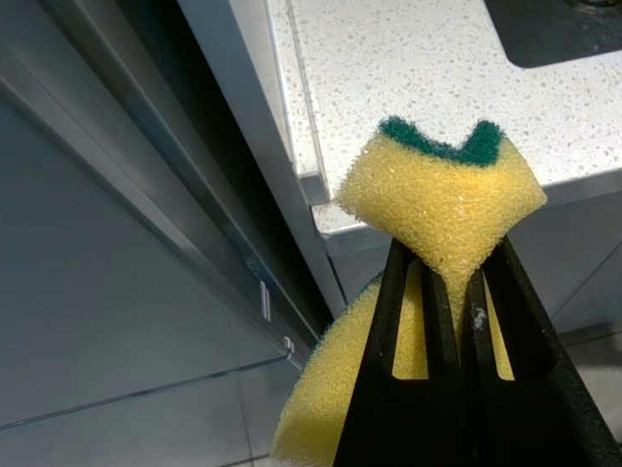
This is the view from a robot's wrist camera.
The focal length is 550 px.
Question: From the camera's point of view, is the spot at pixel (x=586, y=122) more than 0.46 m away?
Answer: no

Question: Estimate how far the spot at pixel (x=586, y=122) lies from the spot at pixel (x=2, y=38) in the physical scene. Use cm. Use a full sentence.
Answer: The distance separating the spot at pixel (x=2, y=38) and the spot at pixel (x=586, y=122) is roughly 33.9 cm.

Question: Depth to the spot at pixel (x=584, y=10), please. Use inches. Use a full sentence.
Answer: The range from the camera to the spot at pixel (x=584, y=10) is 26.6 in.

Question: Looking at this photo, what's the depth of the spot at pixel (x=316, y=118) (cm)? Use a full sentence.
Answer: The spot at pixel (x=316, y=118) sits 39.8 cm from the camera.

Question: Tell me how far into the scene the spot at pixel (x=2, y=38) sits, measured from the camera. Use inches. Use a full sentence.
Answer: In camera coordinates, the spot at pixel (x=2, y=38) has a depth of 7.1 in.

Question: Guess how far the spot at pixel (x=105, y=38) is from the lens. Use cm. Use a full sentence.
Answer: The estimated depth of the spot at pixel (x=105, y=38) from the camera is 19.9 cm.

